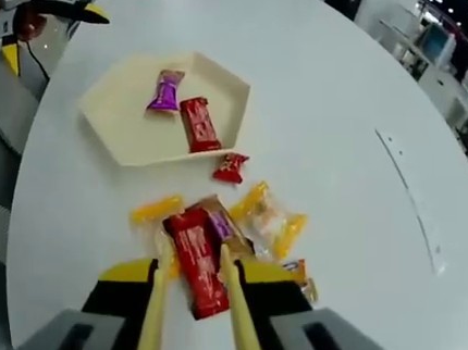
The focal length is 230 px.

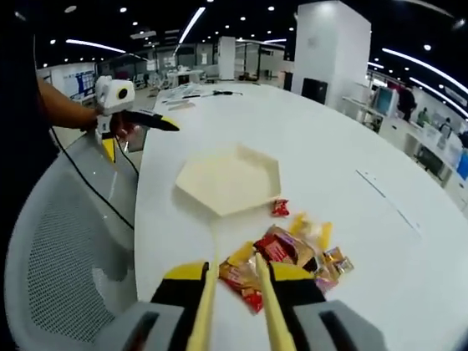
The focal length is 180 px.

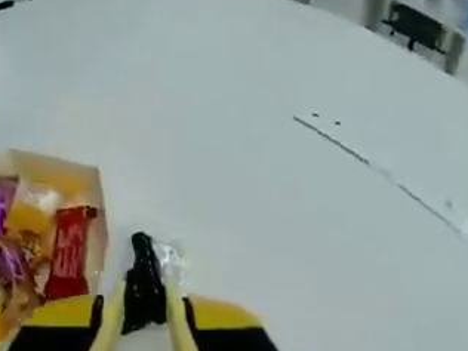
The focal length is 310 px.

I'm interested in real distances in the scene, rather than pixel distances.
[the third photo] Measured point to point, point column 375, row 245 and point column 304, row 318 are twelve centimetres apart.
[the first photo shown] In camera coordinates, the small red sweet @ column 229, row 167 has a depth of twenty-four centimetres.
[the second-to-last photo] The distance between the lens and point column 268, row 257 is twenty-one centimetres.
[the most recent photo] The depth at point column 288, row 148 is thirty-eight centimetres.
